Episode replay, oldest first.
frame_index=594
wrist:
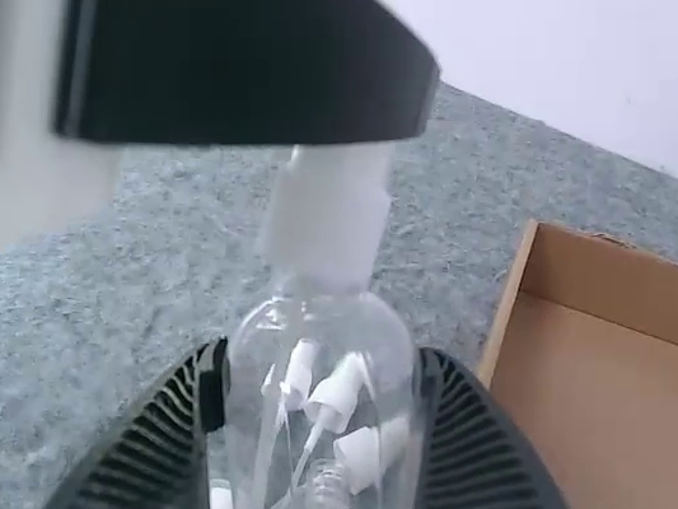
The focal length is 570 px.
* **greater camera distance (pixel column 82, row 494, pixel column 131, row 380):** pixel column 131, row 380
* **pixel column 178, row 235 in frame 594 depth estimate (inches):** 13.2
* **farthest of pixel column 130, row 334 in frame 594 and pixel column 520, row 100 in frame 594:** pixel column 520, row 100 in frame 594
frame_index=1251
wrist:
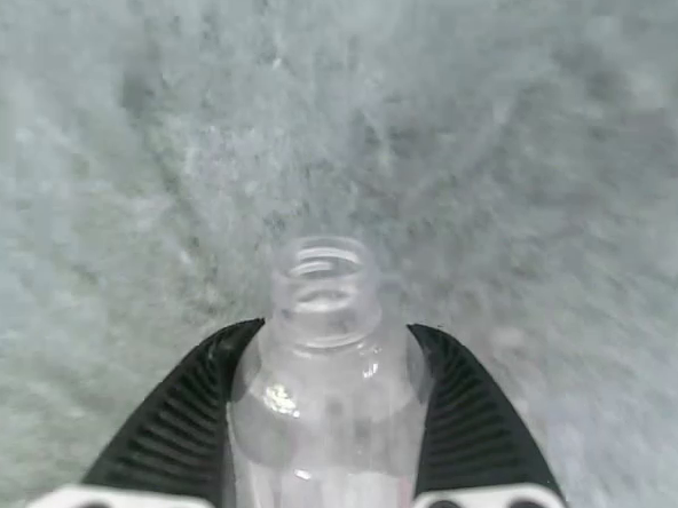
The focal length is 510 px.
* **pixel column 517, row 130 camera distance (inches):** 4.9
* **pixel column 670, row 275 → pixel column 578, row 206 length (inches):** 1.4
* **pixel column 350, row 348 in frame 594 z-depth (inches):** 4.7
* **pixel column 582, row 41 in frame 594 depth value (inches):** 19.7
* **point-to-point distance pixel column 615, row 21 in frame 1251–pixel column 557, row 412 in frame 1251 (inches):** 4.4
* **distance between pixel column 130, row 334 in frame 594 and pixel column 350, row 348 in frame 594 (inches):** 8.0
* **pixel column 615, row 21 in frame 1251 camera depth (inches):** 4.4
